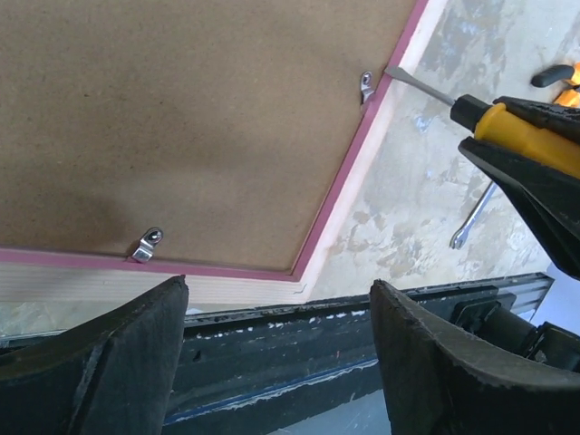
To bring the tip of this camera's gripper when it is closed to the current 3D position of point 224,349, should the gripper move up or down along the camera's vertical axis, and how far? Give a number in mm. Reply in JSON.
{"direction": "down", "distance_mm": 58}

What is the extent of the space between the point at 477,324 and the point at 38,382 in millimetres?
543

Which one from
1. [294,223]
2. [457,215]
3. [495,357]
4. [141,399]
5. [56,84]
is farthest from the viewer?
[457,215]

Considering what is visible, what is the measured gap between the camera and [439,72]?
25.6 cm

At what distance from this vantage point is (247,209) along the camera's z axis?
0.634 feet

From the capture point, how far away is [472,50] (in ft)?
0.880

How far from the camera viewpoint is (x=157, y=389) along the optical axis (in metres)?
0.115

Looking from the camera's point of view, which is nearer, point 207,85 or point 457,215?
point 207,85

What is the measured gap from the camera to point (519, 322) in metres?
0.502

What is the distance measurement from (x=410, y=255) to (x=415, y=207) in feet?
0.162

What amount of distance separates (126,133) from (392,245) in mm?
228

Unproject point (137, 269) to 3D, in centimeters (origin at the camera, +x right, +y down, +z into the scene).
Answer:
(-6.4, 2.2, 16.4)

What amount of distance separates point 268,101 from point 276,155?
2.7cm

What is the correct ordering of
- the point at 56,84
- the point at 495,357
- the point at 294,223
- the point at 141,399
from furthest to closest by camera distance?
the point at 294,223 → the point at 56,84 → the point at 141,399 → the point at 495,357

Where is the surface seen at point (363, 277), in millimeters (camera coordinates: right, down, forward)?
(58, 48, 306)

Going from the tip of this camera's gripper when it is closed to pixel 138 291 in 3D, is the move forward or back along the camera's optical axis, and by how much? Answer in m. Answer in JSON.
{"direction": "forward", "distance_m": 0.020}

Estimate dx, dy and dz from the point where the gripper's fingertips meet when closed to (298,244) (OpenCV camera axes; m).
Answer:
(0.009, -0.010, 0.078)

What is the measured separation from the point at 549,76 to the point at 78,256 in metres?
0.390

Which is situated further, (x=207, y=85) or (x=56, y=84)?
(x=207, y=85)

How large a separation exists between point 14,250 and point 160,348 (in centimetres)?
6.6

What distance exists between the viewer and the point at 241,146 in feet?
0.577

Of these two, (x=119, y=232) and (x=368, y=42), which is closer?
(x=119, y=232)

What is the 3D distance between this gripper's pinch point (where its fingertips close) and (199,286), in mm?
54

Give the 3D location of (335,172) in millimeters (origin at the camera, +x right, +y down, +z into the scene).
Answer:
(26, -25, 220)

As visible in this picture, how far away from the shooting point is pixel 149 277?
168 mm

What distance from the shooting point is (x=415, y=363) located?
9.3cm

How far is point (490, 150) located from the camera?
16.4 centimetres
